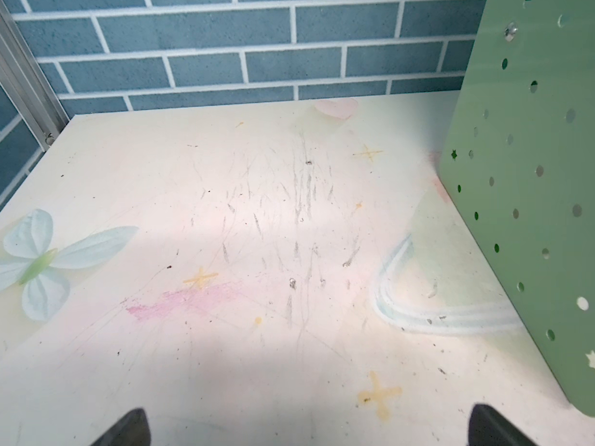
Using depth, how far is the spot at <91, 212> from the spot at <223, 47>, in mm? Leave out the unit. 233
Using depth, how far is the spot at <365, 334> from the spot at <577, 370>, in mm? Leave out the unit. 109
Using depth, how far is the spot at <57, 326> from the spot at <26, 384>, in mm? Leave out the unit. 35
Is the separation between the spot at <365, 334> and the camera under 90 mm? Answer yes or no. No
